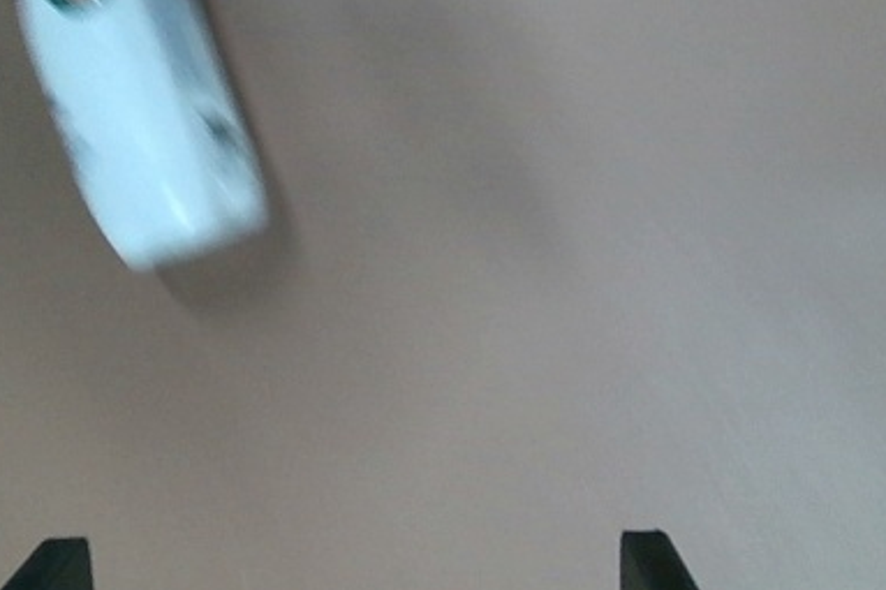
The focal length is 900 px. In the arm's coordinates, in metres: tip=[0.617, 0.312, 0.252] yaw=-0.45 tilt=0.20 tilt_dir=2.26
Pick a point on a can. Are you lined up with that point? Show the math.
Can: pixel (112, 10)
Spot straight below the gripper: (488, 330)
Offset right in the picture ≈ -0.140 m
Offset up in the picture ≈ 0.138 m
Picture right, in the arm's axes = (cos(yaw), sin(yaw)) = (cos(-0.45), sin(-0.45)) = (0.900, -0.435)
Picture up, in the arm's axes = (-sin(yaw), cos(yaw)) = (0.435, 0.900)
Move = offset right × picture right + offset up × picture up = -0.140 × (0.900, -0.435) + 0.138 × (0.435, 0.900) = (-0.066, 0.185) m
Target = tip + move = (0.617, 0.312) + (-0.066, 0.185) = (0.551, 0.497) m
Length of the move = √((-0.066)² + 0.185²) = 0.196 m
Lined up (within 0.02 m)? 0.196 ≥ 0.02, so no
